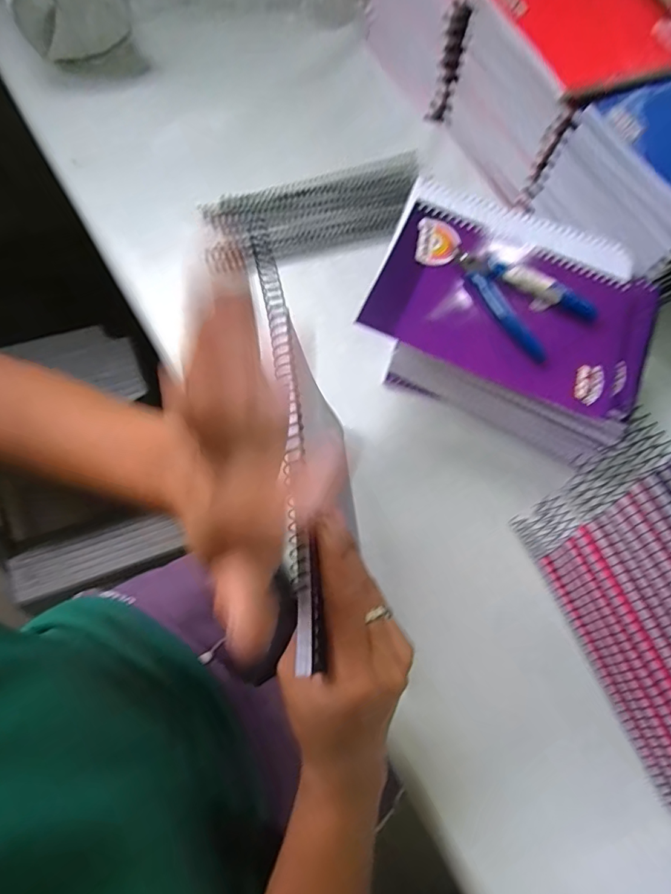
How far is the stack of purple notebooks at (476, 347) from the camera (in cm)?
39.9
